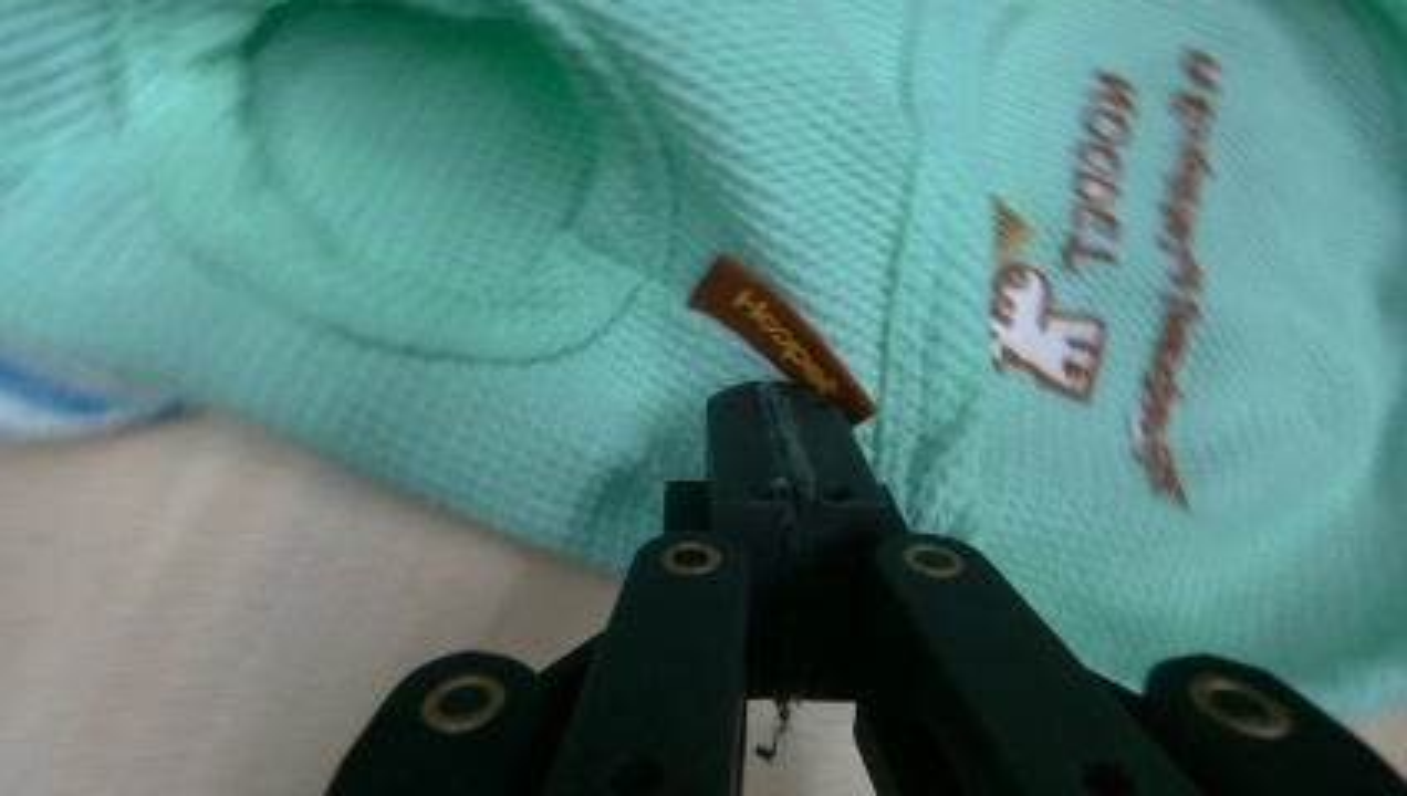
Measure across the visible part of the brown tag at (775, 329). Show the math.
Actual span ≈ 2.8 cm
Edges: (703, 275), (868, 399)
Apparent span = √((868 − 703)² + (399 − 275)²) = 206 px
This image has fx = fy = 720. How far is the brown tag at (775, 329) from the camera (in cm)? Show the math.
Distance from the camera = focal length × actual span ÷ apparent span = 720 × 2.8 ÷ 206 = 9.8 cm
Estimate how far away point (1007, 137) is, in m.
0.12
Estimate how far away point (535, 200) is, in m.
0.10
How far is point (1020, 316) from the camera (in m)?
0.11
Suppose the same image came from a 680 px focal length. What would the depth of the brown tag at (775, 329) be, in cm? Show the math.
Distance from the camera = focal length × actual span ÷ apparent span = 680 × 2.8 ÷ 206 = 9.2 cm
